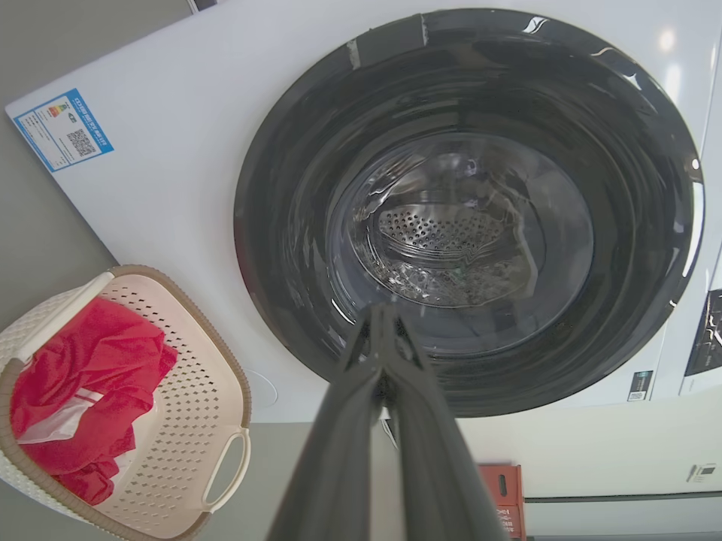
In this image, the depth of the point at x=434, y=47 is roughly 35 centimeters.
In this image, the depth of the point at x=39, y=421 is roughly 39 centimeters.
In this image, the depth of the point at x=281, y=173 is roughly 43 centimeters.
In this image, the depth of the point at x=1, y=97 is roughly 46 centimeters.
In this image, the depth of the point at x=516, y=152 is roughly 40 centimeters.
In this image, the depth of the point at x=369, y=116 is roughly 39 centimeters.
